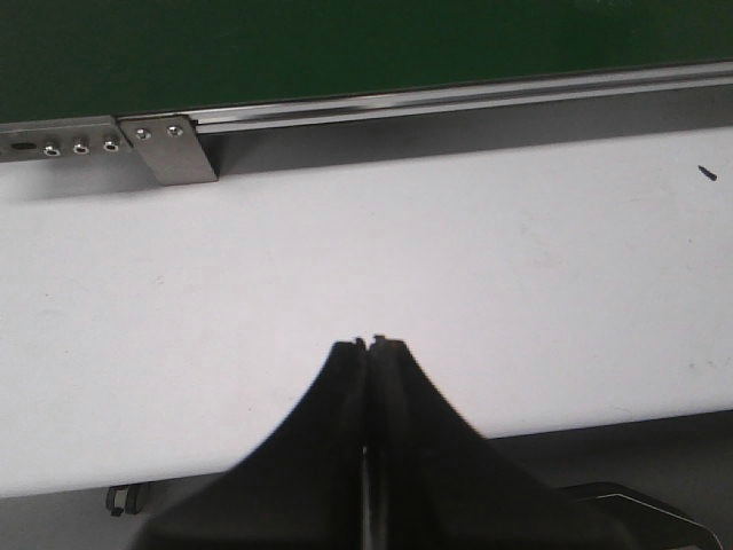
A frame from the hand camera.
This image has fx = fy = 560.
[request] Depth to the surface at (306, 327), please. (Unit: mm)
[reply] 315 mm
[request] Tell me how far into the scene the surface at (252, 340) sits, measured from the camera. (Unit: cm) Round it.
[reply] 31 cm
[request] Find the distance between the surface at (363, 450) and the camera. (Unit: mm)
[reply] 105 mm
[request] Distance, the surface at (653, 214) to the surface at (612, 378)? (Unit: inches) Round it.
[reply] 4 in
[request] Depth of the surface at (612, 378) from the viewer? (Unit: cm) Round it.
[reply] 31 cm
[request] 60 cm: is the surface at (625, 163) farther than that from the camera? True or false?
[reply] False
